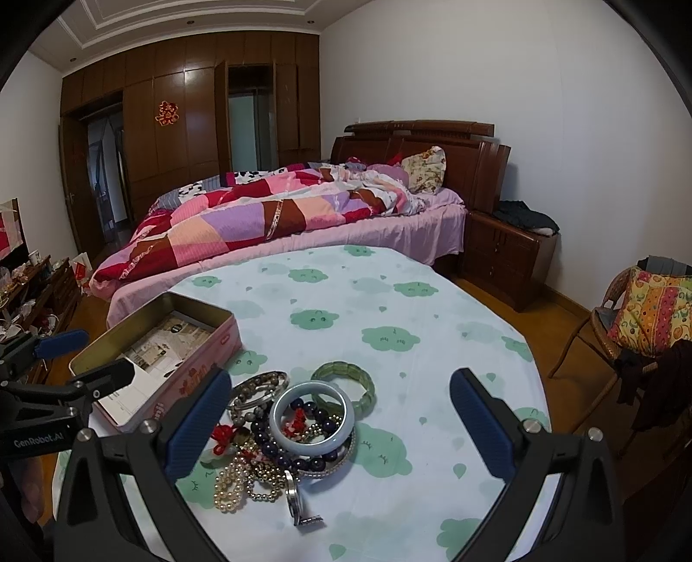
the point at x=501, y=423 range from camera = 63 mm
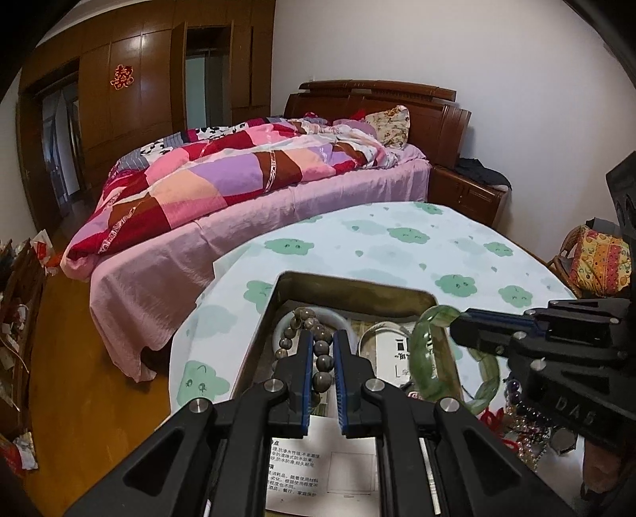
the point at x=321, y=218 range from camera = 395 mm
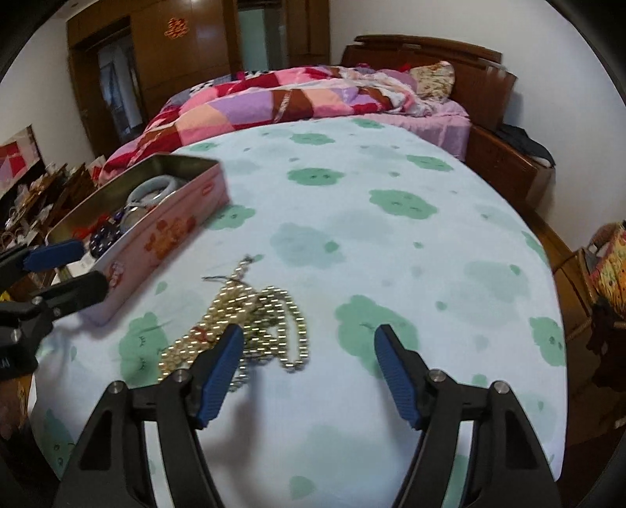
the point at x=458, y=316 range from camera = 140 mm
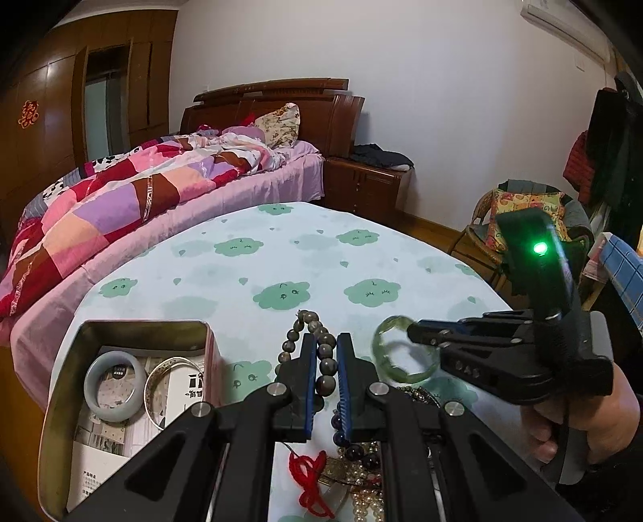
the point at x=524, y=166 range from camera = 1203 mm
